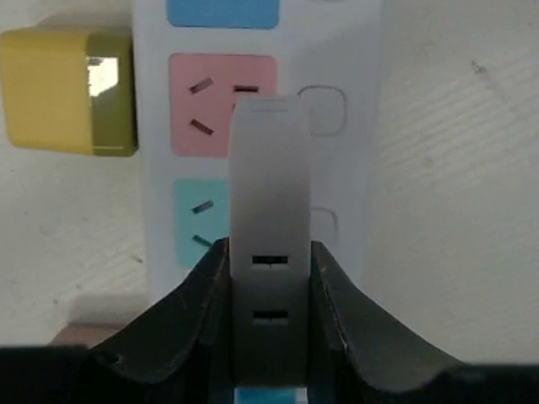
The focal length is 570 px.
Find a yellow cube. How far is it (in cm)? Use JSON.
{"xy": [66, 78], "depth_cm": 17.6}
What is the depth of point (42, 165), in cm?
22.1
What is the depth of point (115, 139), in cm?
18.2
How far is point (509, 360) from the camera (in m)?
0.034
